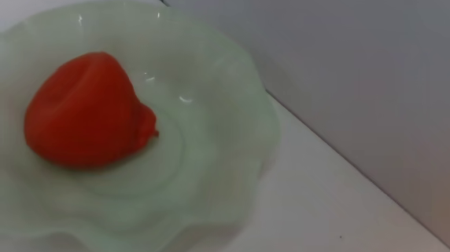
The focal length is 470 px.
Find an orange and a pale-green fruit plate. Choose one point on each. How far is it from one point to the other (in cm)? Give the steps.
Orange: at (82, 111), depth ≈ 31.3 cm
Pale-green fruit plate: at (229, 155), depth ≈ 36.2 cm
Gap across the image ≈ 9.9 cm
Depth gap = 36.2 − 31.3 = 4.9 cm
Total distance = √(gap across the image² + depth gap²) = √(9.9² + 4.9²) = 11.0 cm
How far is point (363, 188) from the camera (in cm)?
39.9
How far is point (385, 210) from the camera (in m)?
0.391
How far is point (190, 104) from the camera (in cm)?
40.3
